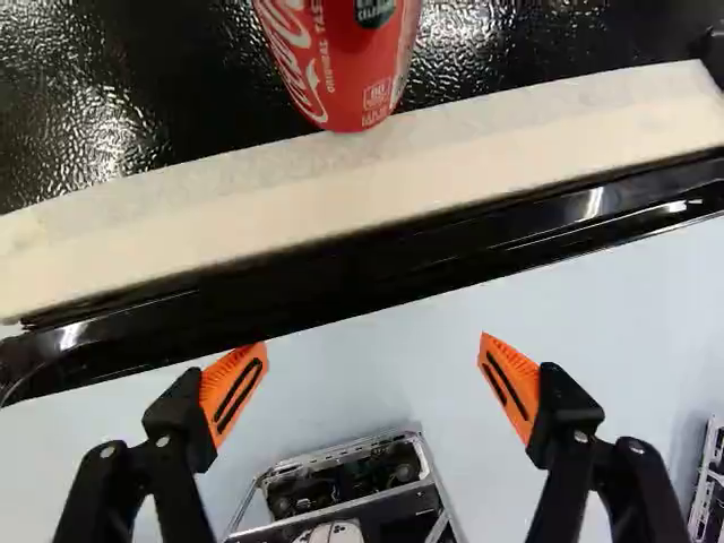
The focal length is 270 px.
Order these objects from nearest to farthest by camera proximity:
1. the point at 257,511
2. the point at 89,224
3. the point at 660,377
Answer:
the point at 89,224
the point at 257,511
the point at 660,377

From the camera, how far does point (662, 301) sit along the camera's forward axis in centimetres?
100.7

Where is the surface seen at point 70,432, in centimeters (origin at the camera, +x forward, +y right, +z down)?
(89.1, -104.4, 52.6)

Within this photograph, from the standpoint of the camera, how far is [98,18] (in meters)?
0.130

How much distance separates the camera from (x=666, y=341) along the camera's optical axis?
100.6 centimetres

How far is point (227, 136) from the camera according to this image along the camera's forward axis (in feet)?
0.436

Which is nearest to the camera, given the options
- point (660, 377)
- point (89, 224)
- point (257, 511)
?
point (89, 224)

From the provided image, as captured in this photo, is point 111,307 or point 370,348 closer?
point 111,307

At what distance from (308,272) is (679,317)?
1502mm

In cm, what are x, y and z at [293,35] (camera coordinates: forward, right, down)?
(8.2, -2.4, -7.5)

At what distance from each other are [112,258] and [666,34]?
31.5 cm

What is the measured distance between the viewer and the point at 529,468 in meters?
0.961

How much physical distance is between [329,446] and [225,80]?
1041 mm

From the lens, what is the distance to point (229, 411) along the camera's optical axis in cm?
13.6

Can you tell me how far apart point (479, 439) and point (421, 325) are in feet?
1.504

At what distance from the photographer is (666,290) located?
1005mm

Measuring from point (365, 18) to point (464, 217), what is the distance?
3.61 inches

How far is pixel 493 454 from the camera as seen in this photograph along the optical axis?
0.955m

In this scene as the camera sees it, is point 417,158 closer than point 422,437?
Yes

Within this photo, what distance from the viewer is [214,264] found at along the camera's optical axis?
0.131 m

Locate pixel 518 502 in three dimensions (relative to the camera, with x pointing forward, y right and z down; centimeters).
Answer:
(96.0, 53.0, 80.6)

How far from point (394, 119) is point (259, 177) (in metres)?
0.072

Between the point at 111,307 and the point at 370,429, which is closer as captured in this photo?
the point at 111,307
